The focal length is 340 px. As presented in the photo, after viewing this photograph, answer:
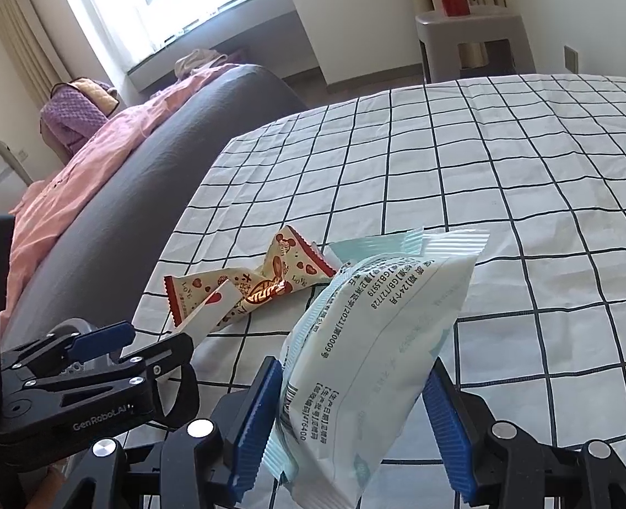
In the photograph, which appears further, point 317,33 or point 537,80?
point 317,33

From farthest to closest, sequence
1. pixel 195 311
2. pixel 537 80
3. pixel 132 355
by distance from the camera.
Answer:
pixel 537 80, pixel 195 311, pixel 132 355

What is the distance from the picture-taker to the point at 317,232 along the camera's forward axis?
0.276m

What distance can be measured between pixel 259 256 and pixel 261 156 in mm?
193

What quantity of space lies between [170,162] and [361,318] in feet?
2.185

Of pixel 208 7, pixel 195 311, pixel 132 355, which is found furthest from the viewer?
pixel 208 7

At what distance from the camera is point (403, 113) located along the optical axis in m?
0.373

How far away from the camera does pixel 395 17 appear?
56.64 inches

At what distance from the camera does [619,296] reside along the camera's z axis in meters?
0.133

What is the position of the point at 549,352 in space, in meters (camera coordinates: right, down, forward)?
(0.120, 0.049, 0.136)

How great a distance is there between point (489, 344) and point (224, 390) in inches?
6.51

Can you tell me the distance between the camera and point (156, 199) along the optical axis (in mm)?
597

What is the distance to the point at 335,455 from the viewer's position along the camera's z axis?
9.0cm

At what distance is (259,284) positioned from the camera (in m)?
0.236

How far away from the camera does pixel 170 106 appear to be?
0.813 meters

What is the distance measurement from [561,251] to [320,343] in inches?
6.64

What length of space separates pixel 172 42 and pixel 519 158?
246.6 centimetres

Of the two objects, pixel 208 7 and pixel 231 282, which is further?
pixel 208 7

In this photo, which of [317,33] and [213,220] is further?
[317,33]

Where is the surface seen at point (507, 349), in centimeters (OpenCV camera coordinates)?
(9.9, 4.8, 14.9)

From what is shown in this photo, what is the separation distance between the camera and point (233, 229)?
32.6cm

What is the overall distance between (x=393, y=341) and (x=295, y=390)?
34mm

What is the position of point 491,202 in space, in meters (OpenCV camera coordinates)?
(0.129, -0.040, 0.222)
